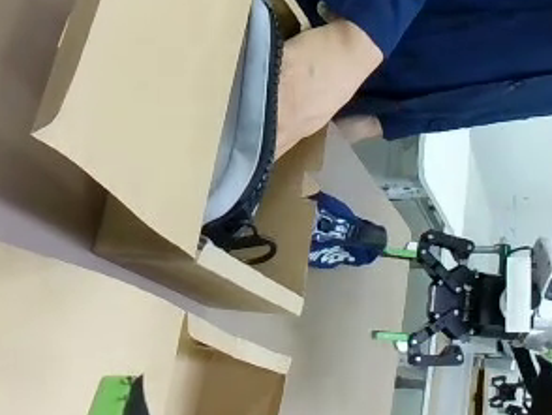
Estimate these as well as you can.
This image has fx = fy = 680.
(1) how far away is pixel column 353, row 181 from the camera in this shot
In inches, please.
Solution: approximately 37.9 inches
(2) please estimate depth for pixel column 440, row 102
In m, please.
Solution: approximately 0.819 meters
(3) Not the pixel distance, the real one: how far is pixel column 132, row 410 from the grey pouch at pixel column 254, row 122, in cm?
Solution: approximately 35.4 centimeters
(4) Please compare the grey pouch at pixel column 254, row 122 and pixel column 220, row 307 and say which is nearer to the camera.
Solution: the grey pouch at pixel column 254, row 122
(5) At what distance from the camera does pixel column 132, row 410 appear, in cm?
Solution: approximately 12.5 centimeters
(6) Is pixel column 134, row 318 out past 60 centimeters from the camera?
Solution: no
